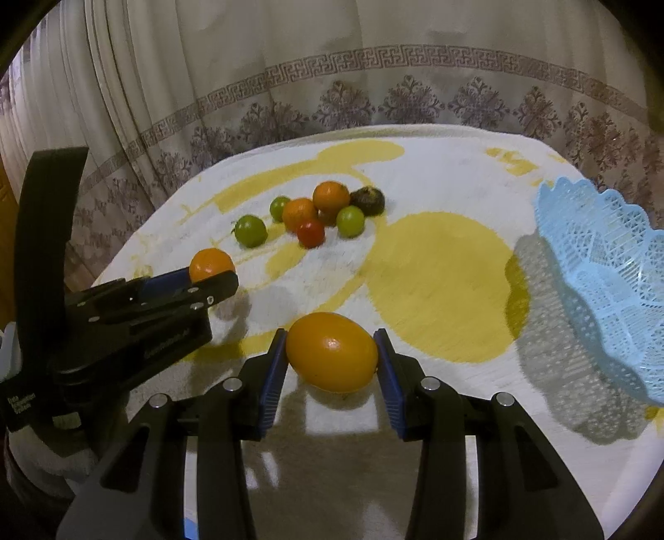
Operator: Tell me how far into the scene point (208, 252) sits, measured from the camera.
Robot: Approximately 18.4 centimeters.
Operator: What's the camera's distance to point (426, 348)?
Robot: Roughly 15.1 centimeters from the viewpoint.
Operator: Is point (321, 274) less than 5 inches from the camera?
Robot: nope
